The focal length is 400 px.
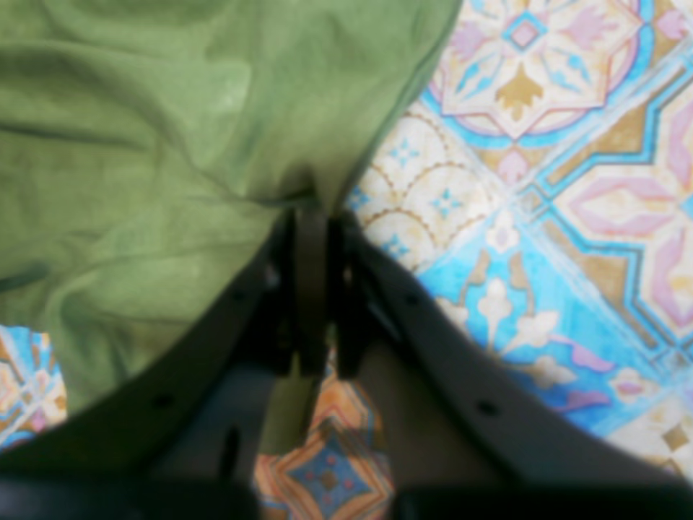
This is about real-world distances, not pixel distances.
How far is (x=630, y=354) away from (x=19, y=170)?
0.939ft

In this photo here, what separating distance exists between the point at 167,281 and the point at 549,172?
16.5 centimetres

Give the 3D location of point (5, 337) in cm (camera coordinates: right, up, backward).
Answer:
(-21.0, -4.8, -22.9)

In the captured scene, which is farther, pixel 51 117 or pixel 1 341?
pixel 1 341

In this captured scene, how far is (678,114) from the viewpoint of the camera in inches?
5.73

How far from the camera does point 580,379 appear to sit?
0.16 metres

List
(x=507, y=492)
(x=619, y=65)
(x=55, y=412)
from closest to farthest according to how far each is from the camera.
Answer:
1. (x=507, y=492)
2. (x=619, y=65)
3. (x=55, y=412)

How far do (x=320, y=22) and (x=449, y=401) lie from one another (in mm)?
146

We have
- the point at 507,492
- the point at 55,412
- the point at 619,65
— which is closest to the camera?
the point at 507,492

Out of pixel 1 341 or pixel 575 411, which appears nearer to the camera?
pixel 575 411

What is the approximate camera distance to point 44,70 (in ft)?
0.58

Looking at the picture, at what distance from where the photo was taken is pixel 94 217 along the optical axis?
185mm

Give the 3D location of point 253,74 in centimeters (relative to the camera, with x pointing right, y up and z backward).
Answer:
(-3.8, 7.5, -15.8)

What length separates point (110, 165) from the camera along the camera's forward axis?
0.601 feet

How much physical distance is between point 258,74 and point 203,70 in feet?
0.09

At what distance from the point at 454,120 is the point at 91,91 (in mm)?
163

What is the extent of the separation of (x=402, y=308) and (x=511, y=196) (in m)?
0.10

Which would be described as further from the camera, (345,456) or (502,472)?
(345,456)

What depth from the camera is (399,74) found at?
15.1 cm

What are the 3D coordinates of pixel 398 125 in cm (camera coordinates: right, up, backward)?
(2.0, 5.4, -15.9)

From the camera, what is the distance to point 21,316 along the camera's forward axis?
195 millimetres

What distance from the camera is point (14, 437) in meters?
0.23

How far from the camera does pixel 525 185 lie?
158 millimetres
